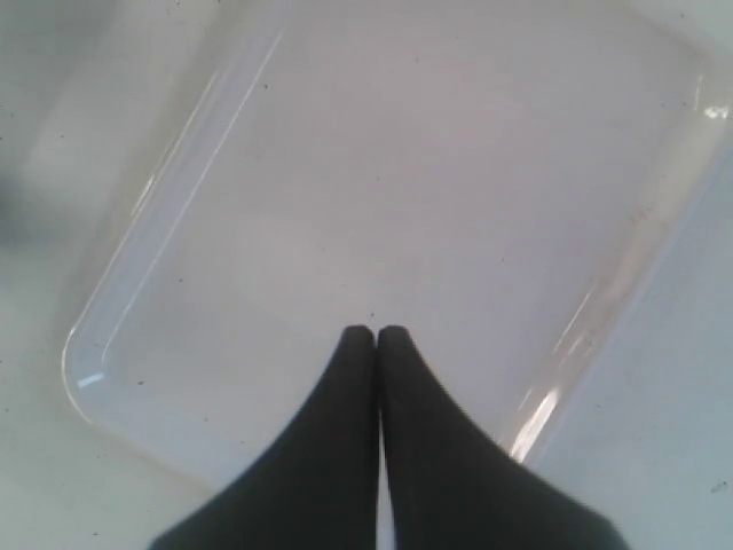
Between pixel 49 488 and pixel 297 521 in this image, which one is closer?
pixel 297 521

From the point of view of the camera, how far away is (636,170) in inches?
10.22

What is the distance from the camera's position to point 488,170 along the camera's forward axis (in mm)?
259

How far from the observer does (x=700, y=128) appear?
0.852ft

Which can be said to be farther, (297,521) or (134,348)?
(134,348)

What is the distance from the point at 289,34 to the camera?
0.849ft

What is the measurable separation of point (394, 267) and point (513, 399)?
3.18 inches

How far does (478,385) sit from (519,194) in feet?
0.293

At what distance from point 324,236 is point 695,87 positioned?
0.599 feet

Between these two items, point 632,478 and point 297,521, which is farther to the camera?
point 632,478

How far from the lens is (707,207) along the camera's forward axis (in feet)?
0.852

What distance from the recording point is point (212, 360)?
0.843ft

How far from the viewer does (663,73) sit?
10.24 inches

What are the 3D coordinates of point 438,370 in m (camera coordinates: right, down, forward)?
(0.033, 0.056, 0.258)

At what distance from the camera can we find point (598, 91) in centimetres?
26.0

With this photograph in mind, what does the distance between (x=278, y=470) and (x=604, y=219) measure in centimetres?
22.7

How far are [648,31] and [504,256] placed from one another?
12.2cm

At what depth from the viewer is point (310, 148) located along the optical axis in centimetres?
25.8

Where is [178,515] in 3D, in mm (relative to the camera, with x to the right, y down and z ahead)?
(-84, 120, 257)

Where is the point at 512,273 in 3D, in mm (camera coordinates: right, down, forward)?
(67, 12, 259)

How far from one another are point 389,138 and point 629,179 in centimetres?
11.1
